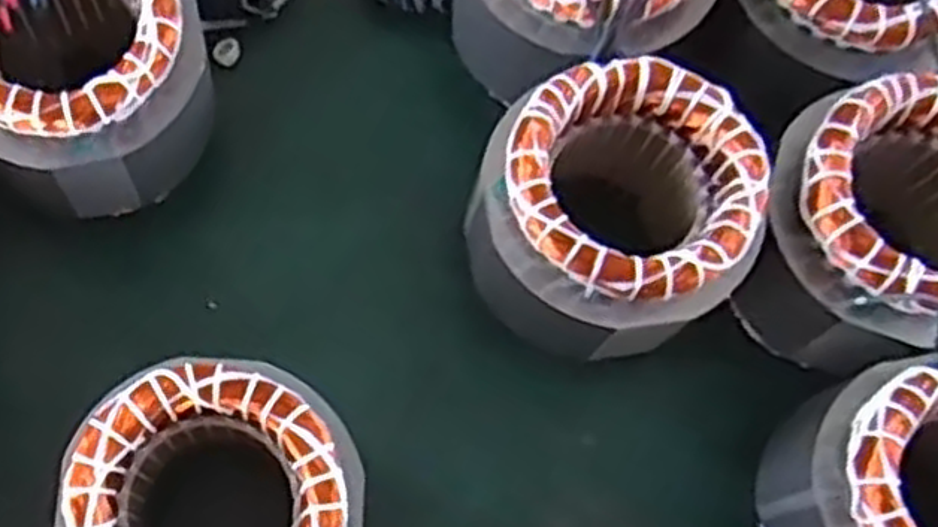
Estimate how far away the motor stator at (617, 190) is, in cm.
55.9
